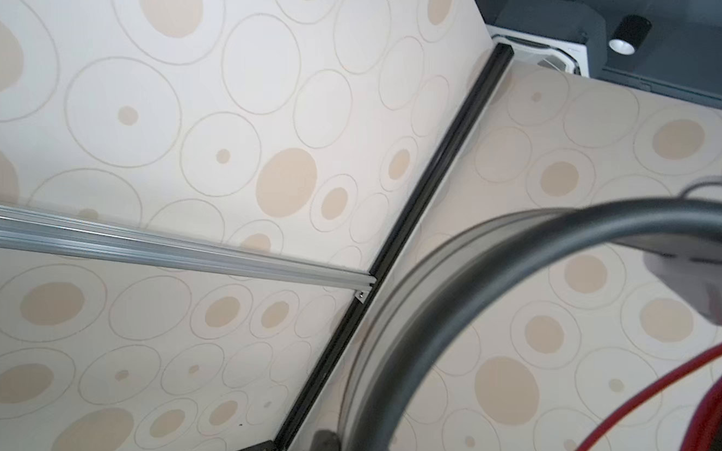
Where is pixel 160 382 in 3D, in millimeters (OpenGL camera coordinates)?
(-317, -233, -554)

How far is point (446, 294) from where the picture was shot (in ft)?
0.22

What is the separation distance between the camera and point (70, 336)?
1.407 feet

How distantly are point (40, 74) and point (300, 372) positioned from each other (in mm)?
676

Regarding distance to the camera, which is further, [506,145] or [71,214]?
[506,145]

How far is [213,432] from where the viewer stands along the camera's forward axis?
0.69m

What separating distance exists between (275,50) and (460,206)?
1.483 ft

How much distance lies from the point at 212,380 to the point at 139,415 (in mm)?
118

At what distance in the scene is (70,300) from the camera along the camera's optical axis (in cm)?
41.0

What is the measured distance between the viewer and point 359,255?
2.460 feet

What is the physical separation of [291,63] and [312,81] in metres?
0.04

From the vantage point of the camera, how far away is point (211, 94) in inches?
16.30

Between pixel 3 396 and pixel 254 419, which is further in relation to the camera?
pixel 254 419

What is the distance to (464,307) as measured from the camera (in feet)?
0.21

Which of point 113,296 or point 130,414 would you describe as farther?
point 130,414

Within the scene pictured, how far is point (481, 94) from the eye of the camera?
73.8 cm

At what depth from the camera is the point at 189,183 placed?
17.40 inches

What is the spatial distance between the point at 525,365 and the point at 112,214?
0.64 metres

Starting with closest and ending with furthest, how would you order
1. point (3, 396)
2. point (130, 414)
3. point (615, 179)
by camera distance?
1. point (3, 396)
2. point (130, 414)
3. point (615, 179)

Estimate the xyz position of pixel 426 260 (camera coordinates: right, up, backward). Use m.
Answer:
(0.014, -0.007, -0.082)

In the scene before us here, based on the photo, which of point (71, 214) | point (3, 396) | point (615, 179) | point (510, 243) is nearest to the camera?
point (510, 243)

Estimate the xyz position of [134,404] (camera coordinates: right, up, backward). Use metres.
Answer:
(-0.351, -0.260, -0.540)
